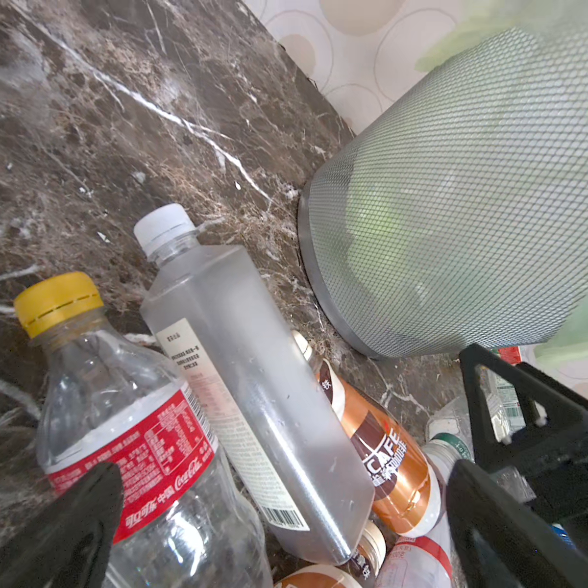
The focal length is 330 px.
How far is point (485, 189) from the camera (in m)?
0.193
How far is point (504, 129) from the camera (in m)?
0.182
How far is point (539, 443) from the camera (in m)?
0.181
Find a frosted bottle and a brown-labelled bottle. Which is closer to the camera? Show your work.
Frosted bottle: pixel (211, 315), depth ≈ 16.2 cm
Brown-labelled bottle: pixel (407, 497), depth ≈ 22.8 cm
Depths: 16.2 < 22.8
Closer to the camera: frosted bottle
